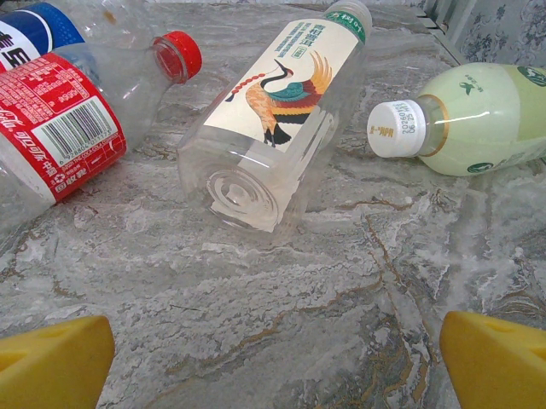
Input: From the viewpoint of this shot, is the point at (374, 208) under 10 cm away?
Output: Nope
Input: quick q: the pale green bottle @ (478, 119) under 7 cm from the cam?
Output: Nope
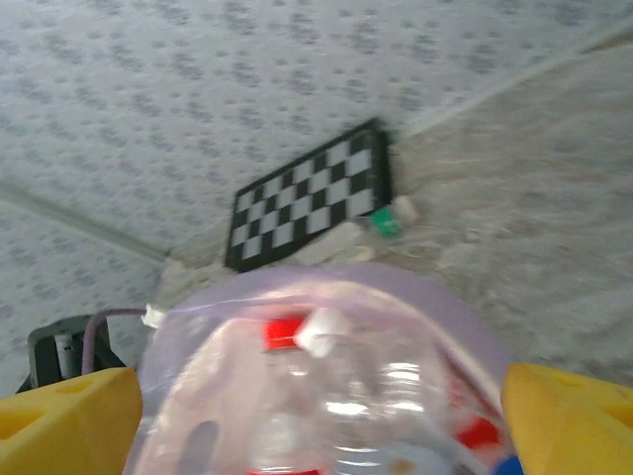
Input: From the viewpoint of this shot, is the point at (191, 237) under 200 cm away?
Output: Yep
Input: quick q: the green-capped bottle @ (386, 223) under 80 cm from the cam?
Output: Yep
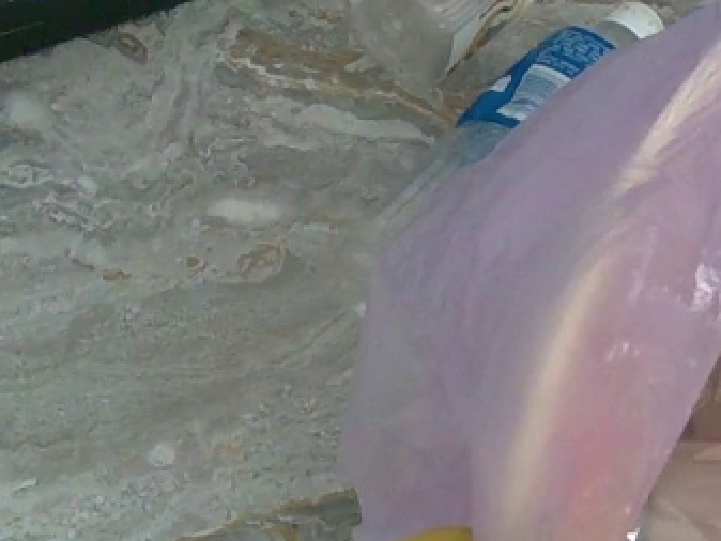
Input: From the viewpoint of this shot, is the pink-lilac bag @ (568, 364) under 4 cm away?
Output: Nope
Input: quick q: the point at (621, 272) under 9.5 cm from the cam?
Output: Yep
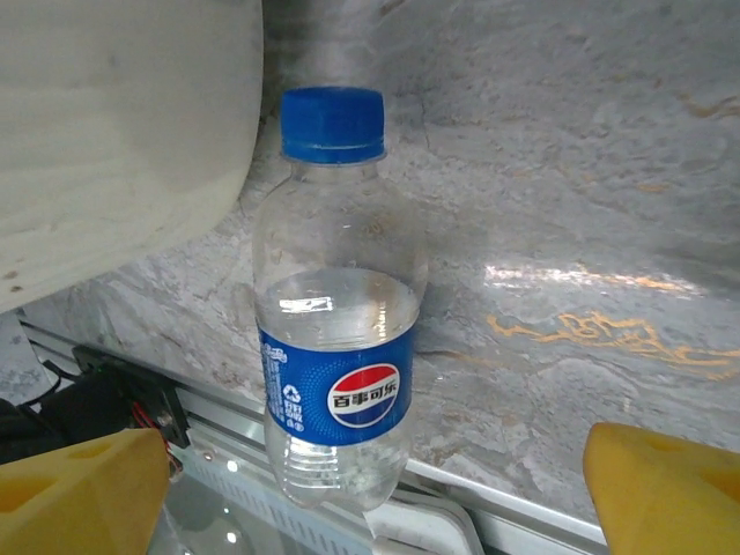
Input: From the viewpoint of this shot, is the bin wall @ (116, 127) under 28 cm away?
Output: Yep
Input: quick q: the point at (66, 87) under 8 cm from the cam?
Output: Nope
